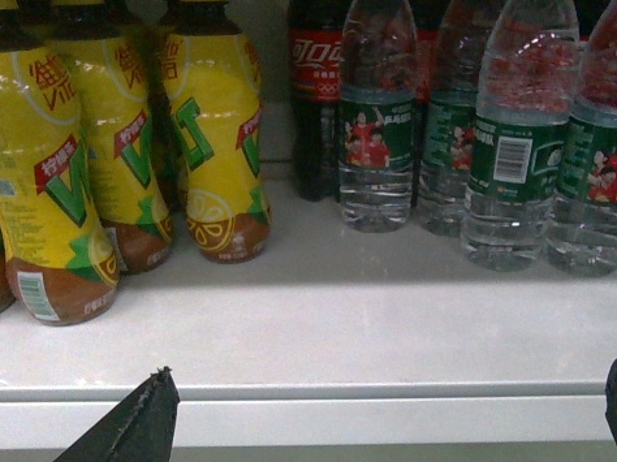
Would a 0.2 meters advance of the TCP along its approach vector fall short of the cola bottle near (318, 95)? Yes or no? yes
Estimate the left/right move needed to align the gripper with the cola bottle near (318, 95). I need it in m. left by 0.026
